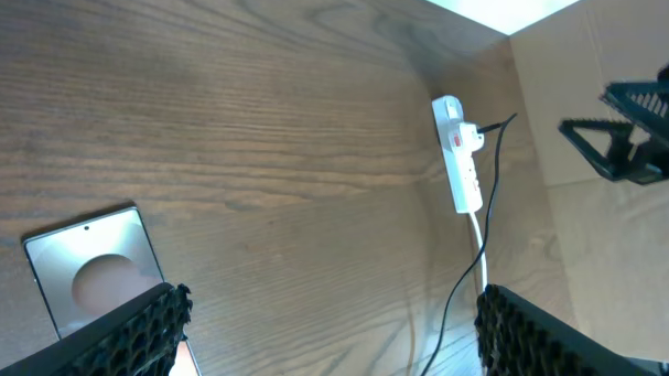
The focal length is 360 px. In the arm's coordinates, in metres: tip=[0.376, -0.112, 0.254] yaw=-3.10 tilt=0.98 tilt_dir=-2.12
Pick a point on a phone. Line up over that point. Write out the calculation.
Phone: pixel (92, 253)
Spot straight below the gripper: (122, 291)
Gap right in the image ≈ -0.027 m
Gap up in the image ≈ 0.028 m
Image right, in the arm's axes = (cos(yaw), sin(yaw)) = (cos(-3.10), sin(-3.10)) = (-0.999, -0.042)
Image up, in the arm's axes = (-sin(yaw), cos(yaw)) = (0.042, -0.999)
Move = gap right × image right + gap up × image up = -0.027 × (-0.999, -0.042) + 0.028 × (0.042, -0.999) = (0.028, -0.027) m
Goal = tip + move = (0.376, -0.112) + (0.028, -0.027) = (0.404, -0.139) m
Length of the move = √(0.028² + (-0.027)²) = 0.039 m
Lined up already (within 0.02 m)? 0.039 ≥ 0.02, so no
